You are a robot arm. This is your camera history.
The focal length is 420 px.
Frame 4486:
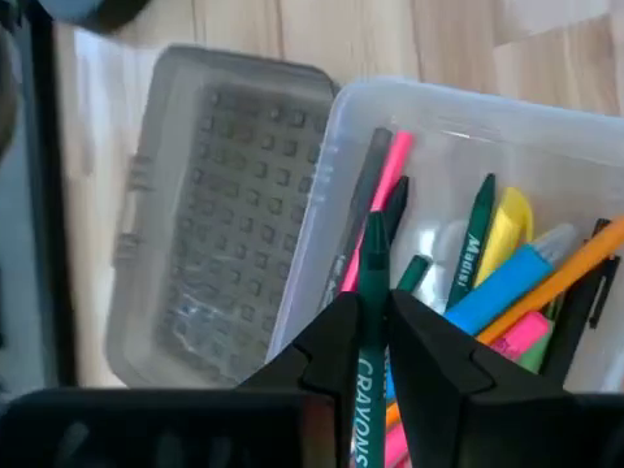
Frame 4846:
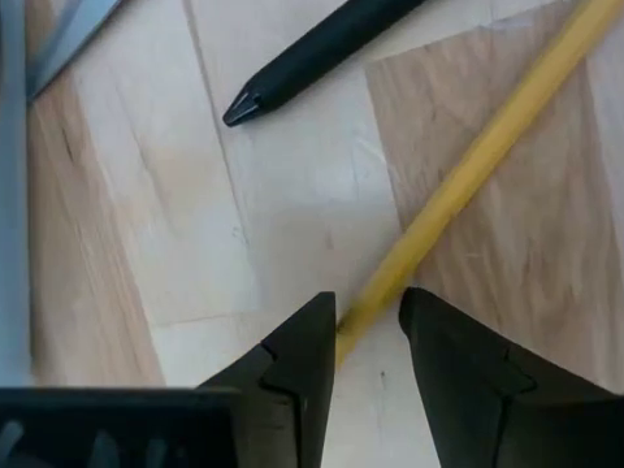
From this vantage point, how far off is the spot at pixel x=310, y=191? 9.4 cm or so.
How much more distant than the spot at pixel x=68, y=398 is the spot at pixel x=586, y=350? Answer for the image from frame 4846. It's 4.9 cm farther away.
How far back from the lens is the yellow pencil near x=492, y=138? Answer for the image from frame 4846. I'd say 8.0 cm.
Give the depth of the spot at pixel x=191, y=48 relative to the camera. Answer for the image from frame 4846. Depth: 9.3 cm.
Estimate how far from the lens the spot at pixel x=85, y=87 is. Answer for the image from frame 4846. It's 10.5 cm away.
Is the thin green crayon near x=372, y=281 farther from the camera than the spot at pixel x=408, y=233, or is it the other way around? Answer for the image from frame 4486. The spot at pixel x=408, y=233 is more distant.
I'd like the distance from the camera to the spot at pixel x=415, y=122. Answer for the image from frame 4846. The camera is 8.4 cm from the spot at pixel x=415, y=122.
